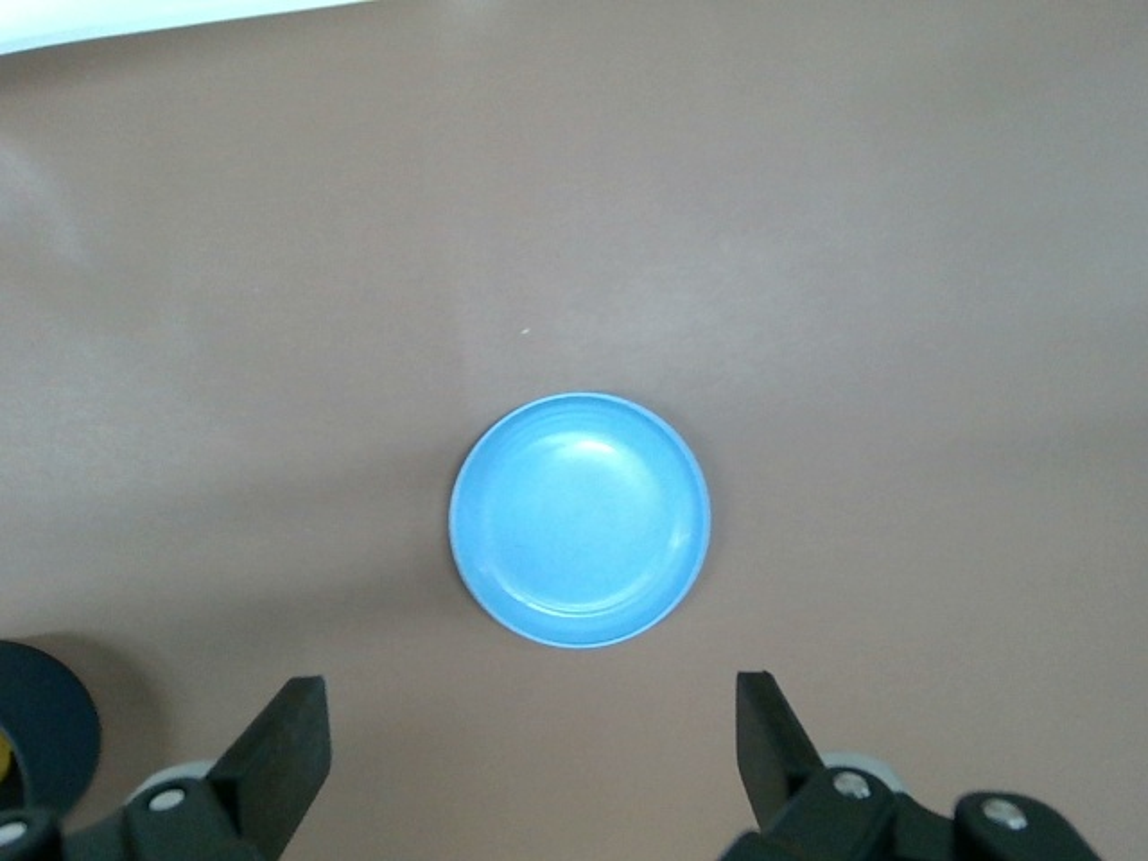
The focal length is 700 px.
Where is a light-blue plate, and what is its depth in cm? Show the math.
Location: (580, 503)
Endpoints: (451, 520), (709, 520)
Apparent size = 709 - 451 = 258 px
Physical size ~ 20.1 cm
Depth = focal length * physical size / apparent size = 700 * 20.1 / 258 = 54.5 cm
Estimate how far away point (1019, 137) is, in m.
0.549
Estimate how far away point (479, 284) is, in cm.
54.0
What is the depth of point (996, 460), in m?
0.564
